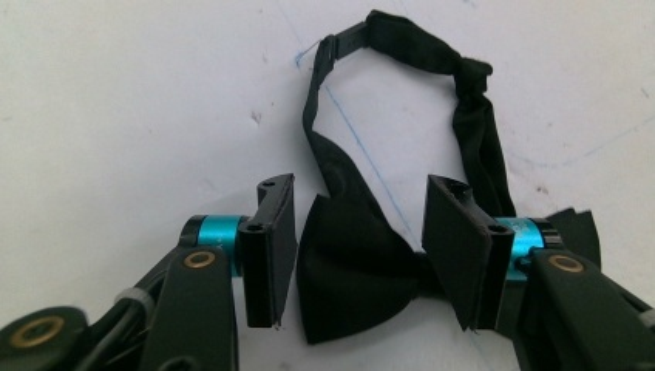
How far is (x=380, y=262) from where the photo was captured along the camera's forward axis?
0.110 meters

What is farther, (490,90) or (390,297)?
(490,90)

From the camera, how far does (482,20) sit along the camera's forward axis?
0.545 ft

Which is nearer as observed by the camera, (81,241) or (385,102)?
(81,241)

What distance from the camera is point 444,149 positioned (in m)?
0.141

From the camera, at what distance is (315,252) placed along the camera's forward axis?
115 mm

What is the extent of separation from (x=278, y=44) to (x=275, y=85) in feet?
0.071

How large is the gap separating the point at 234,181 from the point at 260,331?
5.4cm

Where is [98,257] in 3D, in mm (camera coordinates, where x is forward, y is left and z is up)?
(113, 78, -24)

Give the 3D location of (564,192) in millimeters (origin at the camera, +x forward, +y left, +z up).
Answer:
(141, -101, -3)

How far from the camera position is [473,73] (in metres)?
0.138

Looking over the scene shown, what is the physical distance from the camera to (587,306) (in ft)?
0.180

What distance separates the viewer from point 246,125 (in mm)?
134

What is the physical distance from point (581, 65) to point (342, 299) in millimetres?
164

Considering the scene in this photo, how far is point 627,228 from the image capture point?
0.140 meters

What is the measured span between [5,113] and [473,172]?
18.0 centimetres

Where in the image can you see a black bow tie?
[348, 271]

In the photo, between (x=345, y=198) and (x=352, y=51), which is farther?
(x=352, y=51)
